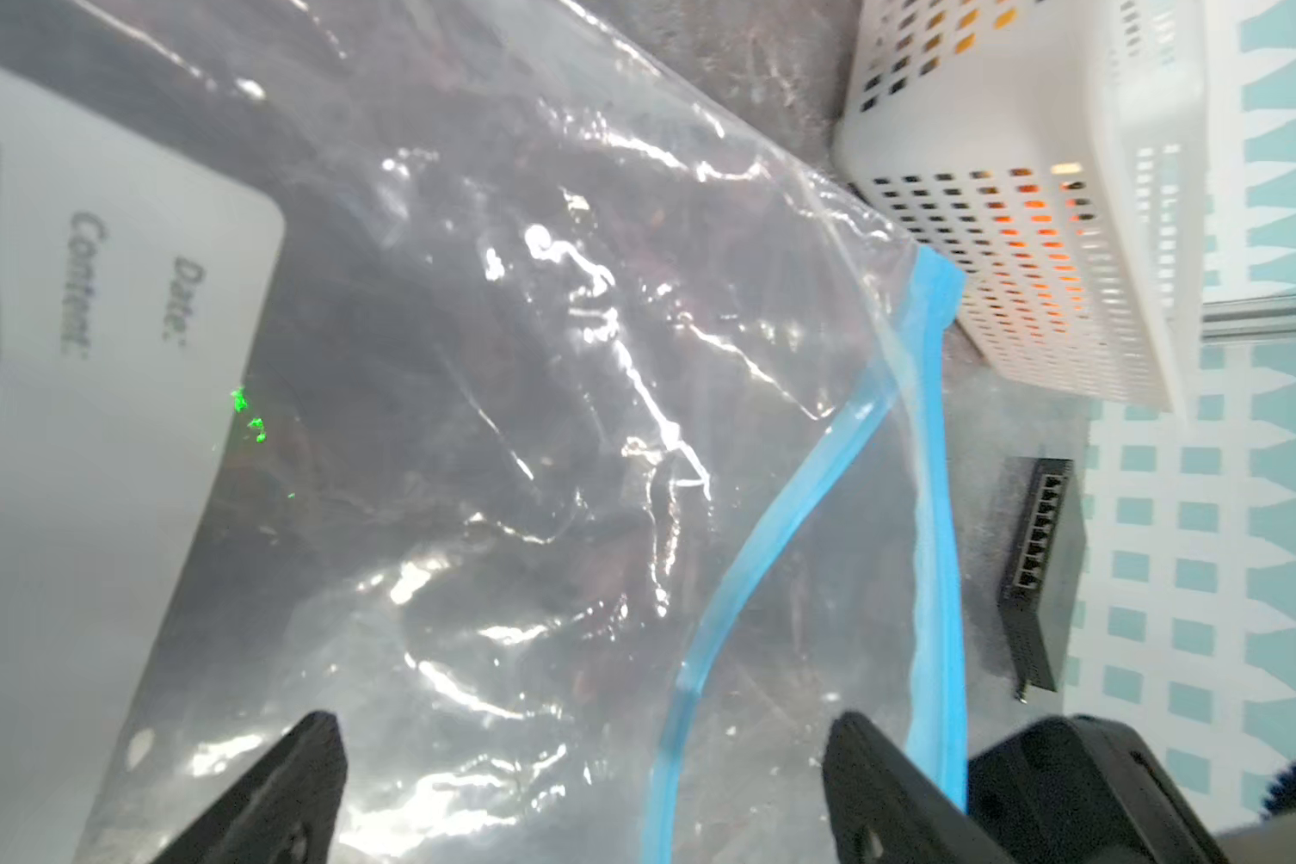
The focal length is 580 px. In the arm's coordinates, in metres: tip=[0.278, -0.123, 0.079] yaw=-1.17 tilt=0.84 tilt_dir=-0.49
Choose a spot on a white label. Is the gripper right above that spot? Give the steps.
White label: at (10, 291)
Spot straight below the gripper: (398, 642)
Offset right in the image ≈ -0.070 m
Offset up in the image ≈ 0.071 m
Image right, in the arm's axes = (cos(yaw), sin(yaw)) = (cos(-1.17), sin(-1.17)) = (0.390, -0.921)
Image up, in the arm's axes = (-sin(yaw), cos(yaw)) = (0.921, 0.390)
Move = offset right * image right + offset up * image up = -0.070 * (0.390, -0.921) + 0.071 * (0.921, 0.390) = (0.038, 0.092) m
New position = tip + move = (0.278, -0.123) + (0.038, 0.092) = (0.316, -0.031) m
Distance to move = sqrt(0.038^2 + 0.092^2) = 0.100 m
Lined up (within 0.02 m)? 0.100 >= 0.02, so no
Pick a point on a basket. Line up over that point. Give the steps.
Basket: at (1020, 137)
Spot straight below the gripper: (398, 642)
Offset right in the image ≈ 0.194 m
Offset up in the image ≈ 0.148 m
Image right, in the arm's axes = (cos(yaw), sin(yaw)) = (cos(-1.17), sin(-1.17)) = (0.390, -0.921)
Image up, in the arm's axes = (-sin(yaw), cos(yaw)) = (0.921, 0.390)
Move = offset right * image right + offset up * image up = 0.194 * (0.390, -0.921) + 0.148 * (0.921, 0.390) = (0.212, -0.121) m
New position = tip + move = (0.278, -0.123) + (0.212, -0.121) = (0.490, -0.244) m
Distance to move = sqrt(0.212^2 + (-0.121)^2) = 0.244 m
Lined up before moving (within 0.02 m)? 0.244 >= 0.02, so no
